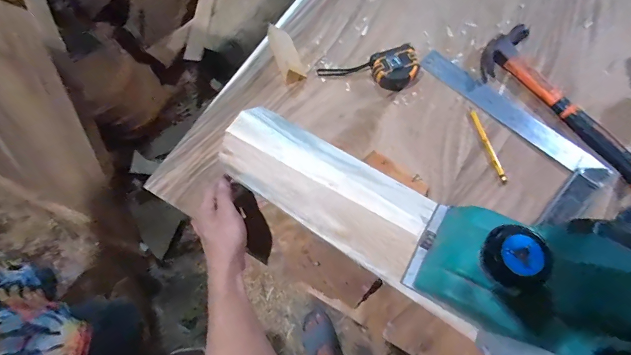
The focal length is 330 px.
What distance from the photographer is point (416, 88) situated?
578 mm

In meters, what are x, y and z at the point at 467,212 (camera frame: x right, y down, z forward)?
(0.154, 0.036, 0.331)

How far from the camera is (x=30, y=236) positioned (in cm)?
139.9

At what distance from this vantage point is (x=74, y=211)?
3.873 feet

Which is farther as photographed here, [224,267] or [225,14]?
[225,14]

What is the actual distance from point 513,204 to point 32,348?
0.75m

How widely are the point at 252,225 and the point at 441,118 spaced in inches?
14.04

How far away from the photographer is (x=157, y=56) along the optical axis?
1.31 m

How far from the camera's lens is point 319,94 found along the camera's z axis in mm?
571

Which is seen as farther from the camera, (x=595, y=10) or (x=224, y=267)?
(x=595, y=10)

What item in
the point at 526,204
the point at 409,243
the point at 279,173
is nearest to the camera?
the point at 409,243

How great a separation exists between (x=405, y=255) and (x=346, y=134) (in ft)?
0.78

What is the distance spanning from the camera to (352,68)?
59.7cm

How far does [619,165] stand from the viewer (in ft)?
1.69

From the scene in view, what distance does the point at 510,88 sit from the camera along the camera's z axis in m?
0.58

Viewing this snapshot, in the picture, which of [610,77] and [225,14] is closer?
[610,77]

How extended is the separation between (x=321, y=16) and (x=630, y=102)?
22.37 inches

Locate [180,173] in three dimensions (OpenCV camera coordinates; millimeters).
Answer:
(-223, -7, 540)

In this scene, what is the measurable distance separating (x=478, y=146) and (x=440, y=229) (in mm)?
255

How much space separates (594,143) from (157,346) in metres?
1.53

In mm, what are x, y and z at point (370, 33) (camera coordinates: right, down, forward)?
(105, -275, 629)

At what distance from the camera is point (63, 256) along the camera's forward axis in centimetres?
131.0

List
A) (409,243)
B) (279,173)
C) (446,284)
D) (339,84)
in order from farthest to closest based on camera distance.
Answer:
(339,84), (279,173), (409,243), (446,284)
